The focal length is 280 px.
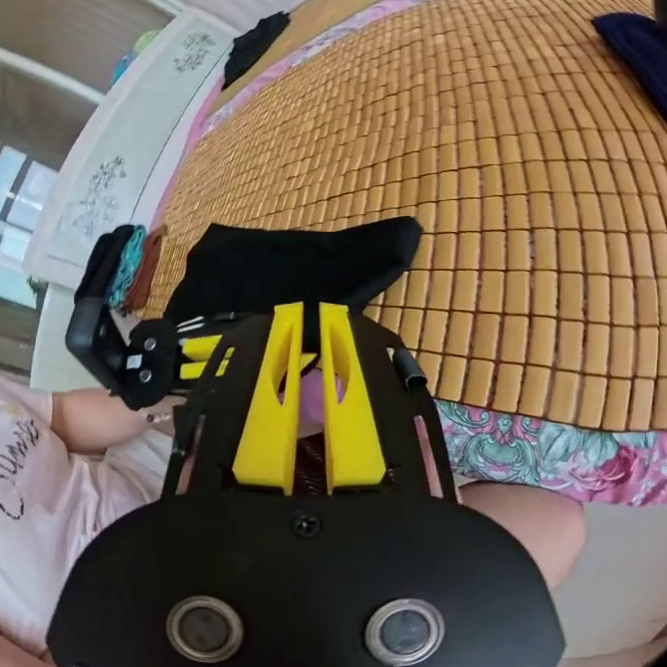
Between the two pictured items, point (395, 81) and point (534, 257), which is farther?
point (395, 81)

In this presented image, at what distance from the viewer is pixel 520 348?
241 mm

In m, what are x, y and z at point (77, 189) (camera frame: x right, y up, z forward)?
(-1.345, 0.729, 0.955)

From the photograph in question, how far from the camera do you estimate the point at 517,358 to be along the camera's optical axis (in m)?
0.24

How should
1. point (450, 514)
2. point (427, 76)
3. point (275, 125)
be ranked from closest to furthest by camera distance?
point (450, 514) → point (427, 76) → point (275, 125)

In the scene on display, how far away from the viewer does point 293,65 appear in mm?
722

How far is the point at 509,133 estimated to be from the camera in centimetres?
26.8

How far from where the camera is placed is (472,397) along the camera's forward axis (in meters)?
0.26

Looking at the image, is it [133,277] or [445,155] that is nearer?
[445,155]

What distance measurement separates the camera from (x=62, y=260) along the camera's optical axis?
1.00 metres

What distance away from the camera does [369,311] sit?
351 mm

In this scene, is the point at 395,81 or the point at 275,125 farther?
the point at 275,125

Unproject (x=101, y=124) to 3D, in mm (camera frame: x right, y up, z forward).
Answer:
(-1277, 1130, 927)

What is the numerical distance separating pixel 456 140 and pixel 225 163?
0.79 m

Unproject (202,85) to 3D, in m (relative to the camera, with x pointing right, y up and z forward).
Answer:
(-0.832, 1.605, 1.241)

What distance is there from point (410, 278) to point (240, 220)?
0.48 metres

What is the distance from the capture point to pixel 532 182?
248 millimetres

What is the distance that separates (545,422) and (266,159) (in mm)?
770

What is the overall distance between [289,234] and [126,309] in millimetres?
1002

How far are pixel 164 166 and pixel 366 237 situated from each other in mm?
1598

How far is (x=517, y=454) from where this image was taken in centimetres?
23.6

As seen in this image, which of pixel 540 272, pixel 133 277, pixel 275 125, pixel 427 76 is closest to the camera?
pixel 540 272

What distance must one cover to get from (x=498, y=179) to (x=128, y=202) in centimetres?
169.5
